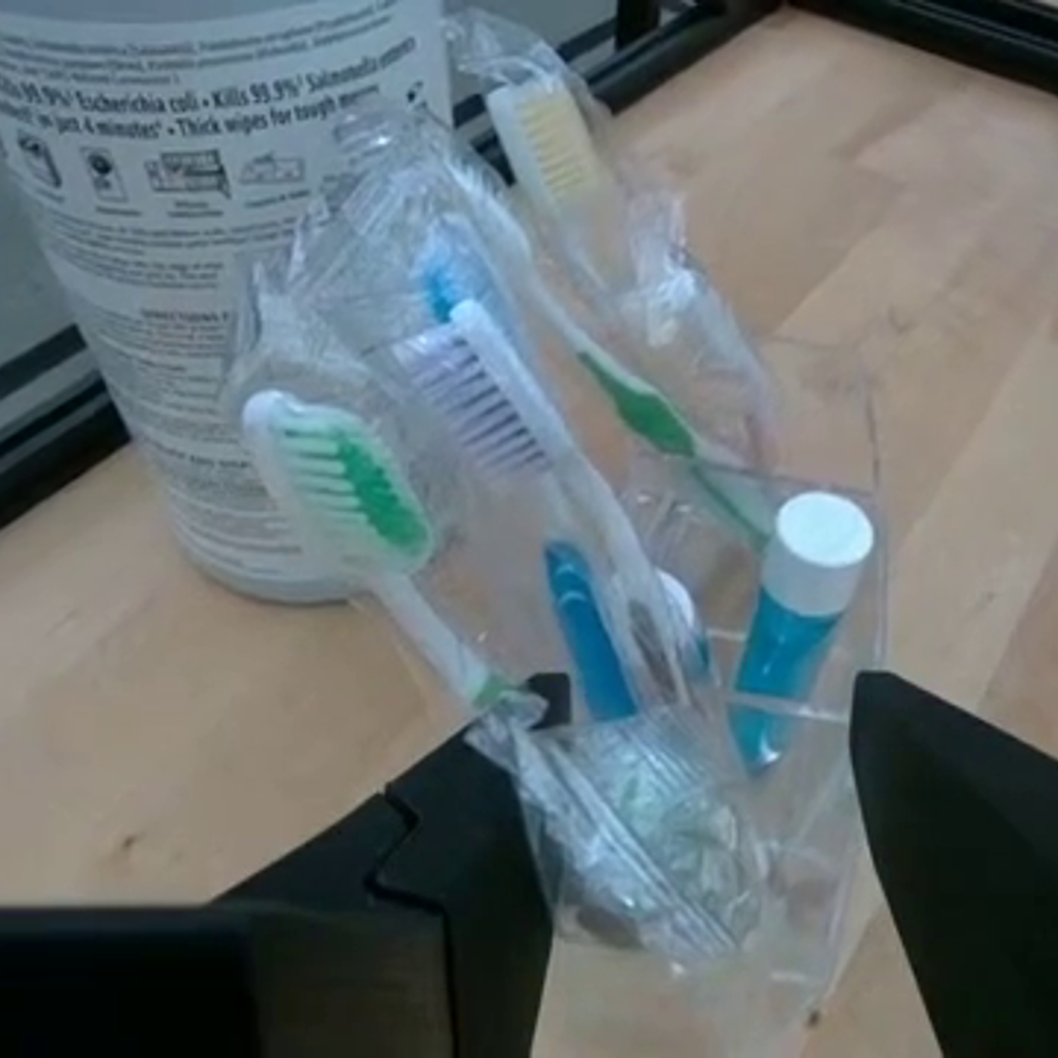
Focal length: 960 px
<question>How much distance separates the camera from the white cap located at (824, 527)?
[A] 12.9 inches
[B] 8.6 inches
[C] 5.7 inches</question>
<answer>B</answer>
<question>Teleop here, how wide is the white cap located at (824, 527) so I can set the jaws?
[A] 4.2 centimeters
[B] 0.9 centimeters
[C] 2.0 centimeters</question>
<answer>C</answer>
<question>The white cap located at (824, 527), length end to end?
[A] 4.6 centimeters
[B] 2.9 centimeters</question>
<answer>B</answer>
